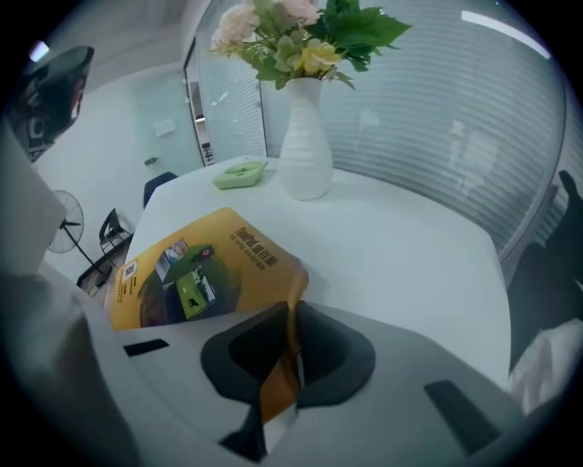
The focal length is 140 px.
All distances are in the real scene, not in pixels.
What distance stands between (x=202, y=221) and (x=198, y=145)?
2.419 metres

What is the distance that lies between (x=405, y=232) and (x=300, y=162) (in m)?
0.210

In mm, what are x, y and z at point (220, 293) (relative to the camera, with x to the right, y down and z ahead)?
(-75, 63, 128)

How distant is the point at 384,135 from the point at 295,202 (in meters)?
0.329

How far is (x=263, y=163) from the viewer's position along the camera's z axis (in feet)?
1.288

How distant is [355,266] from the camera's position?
0.150 m

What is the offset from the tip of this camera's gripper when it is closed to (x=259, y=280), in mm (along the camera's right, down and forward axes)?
(-28, -4, 29)

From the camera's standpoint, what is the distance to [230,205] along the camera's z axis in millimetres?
284

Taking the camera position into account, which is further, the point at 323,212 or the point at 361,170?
the point at 361,170

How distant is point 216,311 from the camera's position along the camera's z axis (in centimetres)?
11.7

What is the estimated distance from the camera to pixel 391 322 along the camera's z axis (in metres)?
0.099

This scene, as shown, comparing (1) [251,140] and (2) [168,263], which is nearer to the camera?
(2) [168,263]

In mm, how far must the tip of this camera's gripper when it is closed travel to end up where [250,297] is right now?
42

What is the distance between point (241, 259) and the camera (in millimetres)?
159

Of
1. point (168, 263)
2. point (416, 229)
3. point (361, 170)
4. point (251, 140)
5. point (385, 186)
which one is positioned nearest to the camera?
point (168, 263)

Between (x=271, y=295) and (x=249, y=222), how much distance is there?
0.468 feet

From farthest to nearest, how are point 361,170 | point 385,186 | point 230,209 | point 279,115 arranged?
point 279,115 > point 361,170 > point 385,186 > point 230,209

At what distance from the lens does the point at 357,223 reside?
0.208 meters

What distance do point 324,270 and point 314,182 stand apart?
0.536ft

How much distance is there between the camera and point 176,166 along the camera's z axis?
1623 mm

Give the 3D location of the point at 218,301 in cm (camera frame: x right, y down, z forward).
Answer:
(-7.7, 7.0, 12.3)

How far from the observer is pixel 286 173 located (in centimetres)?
24.4

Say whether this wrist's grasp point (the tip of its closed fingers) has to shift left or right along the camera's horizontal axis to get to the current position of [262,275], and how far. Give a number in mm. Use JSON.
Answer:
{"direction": "left", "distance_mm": 24}

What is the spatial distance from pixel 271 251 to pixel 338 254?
3.31 inches

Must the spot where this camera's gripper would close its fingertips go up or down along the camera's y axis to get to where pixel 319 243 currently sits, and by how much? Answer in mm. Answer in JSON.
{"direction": "up", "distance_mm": 40}

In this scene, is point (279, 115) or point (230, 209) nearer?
point (230, 209)

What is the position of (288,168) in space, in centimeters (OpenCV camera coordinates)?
(-0.8, -11.8, 23.5)
